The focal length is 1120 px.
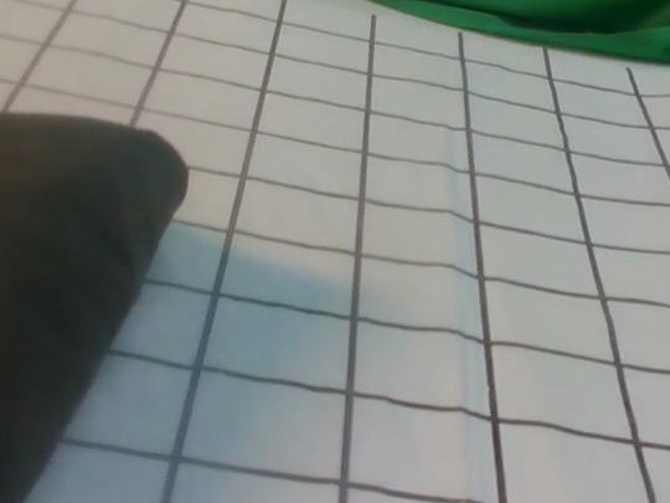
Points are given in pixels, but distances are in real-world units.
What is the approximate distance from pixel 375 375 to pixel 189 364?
59mm

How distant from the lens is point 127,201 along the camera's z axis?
34.2 centimetres

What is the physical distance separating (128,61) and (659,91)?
274 millimetres

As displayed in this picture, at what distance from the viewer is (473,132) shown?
0.52 meters

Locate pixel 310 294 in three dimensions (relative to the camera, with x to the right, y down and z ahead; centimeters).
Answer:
(-0.8, 1.5, 39.2)

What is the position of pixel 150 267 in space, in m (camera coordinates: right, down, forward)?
(-0.062, 0.006, 0.391)

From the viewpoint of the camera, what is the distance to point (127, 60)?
515mm

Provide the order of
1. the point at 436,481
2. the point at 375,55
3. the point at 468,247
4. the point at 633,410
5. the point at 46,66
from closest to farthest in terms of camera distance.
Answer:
the point at 436,481, the point at 633,410, the point at 468,247, the point at 46,66, the point at 375,55

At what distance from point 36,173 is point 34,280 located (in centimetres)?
3.8

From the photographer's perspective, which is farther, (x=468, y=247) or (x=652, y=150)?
(x=652, y=150)

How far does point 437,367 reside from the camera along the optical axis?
14.64 inches

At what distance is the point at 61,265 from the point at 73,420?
47 mm

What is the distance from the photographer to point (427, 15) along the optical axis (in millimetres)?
620

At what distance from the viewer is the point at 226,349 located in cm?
36.1

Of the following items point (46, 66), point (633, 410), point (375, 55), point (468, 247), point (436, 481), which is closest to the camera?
point (436, 481)

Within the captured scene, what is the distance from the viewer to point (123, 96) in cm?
48.8

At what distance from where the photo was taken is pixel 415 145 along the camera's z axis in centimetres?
49.7

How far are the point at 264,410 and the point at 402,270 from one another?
97 millimetres

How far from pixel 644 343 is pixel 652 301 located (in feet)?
0.10

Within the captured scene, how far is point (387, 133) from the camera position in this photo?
502 millimetres

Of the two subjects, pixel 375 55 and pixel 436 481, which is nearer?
pixel 436 481

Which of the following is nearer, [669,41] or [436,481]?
[436,481]

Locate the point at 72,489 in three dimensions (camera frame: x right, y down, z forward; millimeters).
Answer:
(-69, 63, 303)
